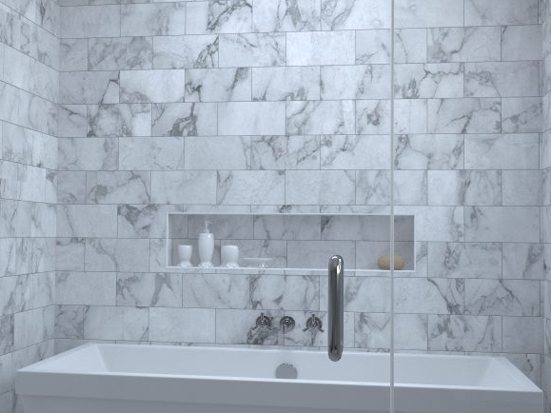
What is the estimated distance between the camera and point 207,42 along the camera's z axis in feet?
20.6

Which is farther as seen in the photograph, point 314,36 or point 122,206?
point 314,36

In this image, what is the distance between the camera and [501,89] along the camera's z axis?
6.15 metres

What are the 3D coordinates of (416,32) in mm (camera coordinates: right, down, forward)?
(1038, -1285, 6291)

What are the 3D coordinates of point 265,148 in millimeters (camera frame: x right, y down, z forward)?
(-76, -407, 5959)

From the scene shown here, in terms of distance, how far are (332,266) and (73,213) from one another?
4634mm

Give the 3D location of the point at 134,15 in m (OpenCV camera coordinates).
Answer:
(-1.08, -1.46, 6.38)

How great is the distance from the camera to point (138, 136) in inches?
237

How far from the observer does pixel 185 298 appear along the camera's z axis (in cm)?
554

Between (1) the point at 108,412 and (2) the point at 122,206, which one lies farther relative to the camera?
(2) the point at 122,206

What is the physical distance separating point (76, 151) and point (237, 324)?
68.9 inches

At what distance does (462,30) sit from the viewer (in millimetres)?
6297

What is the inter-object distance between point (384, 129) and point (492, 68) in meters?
0.94

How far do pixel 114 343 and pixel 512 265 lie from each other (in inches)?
105

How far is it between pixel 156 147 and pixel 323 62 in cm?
137

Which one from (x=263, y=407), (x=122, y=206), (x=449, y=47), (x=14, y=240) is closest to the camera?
(x=263, y=407)

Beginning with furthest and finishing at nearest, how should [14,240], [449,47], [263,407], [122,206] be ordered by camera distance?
[449,47]
[122,206]
[14,240]
[263,407]

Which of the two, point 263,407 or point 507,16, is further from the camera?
point 507,16

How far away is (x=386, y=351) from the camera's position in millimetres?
5425

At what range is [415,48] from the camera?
20.5 ft

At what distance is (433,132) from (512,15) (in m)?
1.14

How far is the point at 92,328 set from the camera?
18.1 feet

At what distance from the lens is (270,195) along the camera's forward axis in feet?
19.1
